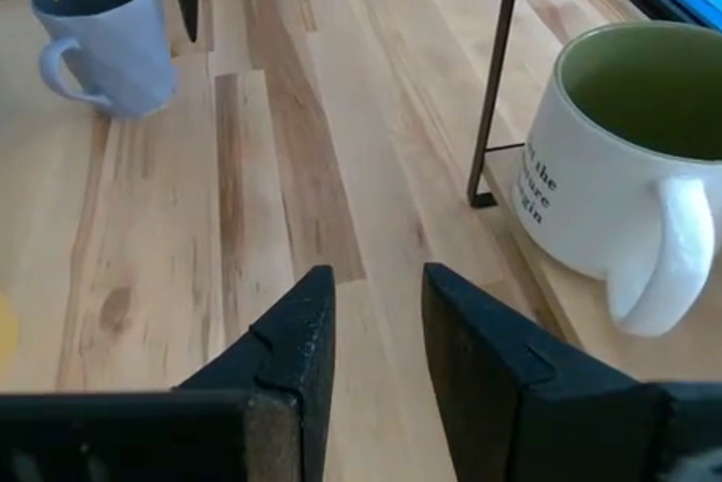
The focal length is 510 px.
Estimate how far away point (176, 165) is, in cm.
38.6
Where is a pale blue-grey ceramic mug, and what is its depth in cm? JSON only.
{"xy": [109, 35], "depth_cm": 36.1}
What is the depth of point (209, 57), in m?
0.47
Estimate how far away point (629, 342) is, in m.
0.23
